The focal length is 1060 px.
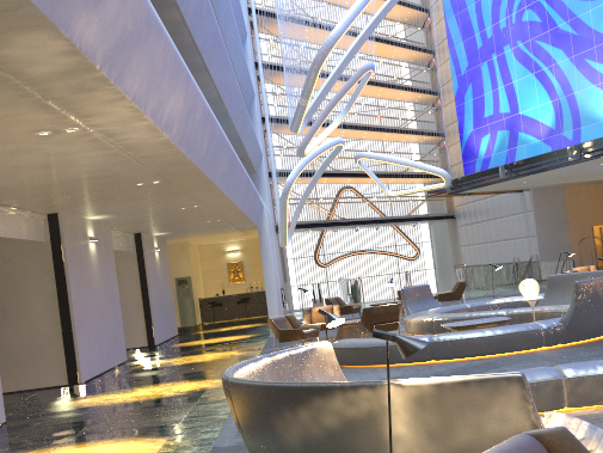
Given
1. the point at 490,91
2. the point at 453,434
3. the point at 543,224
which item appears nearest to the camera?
the point at 453,434

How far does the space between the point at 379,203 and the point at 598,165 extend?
20.3m

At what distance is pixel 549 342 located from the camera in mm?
16116

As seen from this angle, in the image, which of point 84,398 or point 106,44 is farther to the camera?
point 84,398

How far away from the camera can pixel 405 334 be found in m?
23.3

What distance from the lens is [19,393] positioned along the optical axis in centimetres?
2058

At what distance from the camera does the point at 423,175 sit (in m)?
63.1

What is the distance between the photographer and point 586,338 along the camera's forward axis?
16453 mm

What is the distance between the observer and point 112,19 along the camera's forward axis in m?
8.38

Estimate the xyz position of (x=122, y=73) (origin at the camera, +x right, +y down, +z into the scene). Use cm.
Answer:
(-156, -133, 930)

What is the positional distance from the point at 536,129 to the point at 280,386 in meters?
35.8

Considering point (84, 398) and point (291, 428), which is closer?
point (291, 428)

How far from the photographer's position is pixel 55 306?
21085 millimetres

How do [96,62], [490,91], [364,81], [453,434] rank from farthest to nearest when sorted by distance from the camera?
[490,91]
[364,81]
[96,62]
[453,434]

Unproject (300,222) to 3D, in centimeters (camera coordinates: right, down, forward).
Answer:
(-5, -16, 5147)

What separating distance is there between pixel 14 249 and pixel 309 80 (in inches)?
466

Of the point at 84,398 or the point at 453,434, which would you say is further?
the point at 84,398

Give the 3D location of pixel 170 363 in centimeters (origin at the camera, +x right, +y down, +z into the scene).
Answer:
(-292, 306, 2350)

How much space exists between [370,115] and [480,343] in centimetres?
4342

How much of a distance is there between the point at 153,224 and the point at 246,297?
15820 millimetres

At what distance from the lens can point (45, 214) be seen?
21.2 meters

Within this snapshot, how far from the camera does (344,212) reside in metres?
55.1

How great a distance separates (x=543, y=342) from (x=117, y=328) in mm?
12596
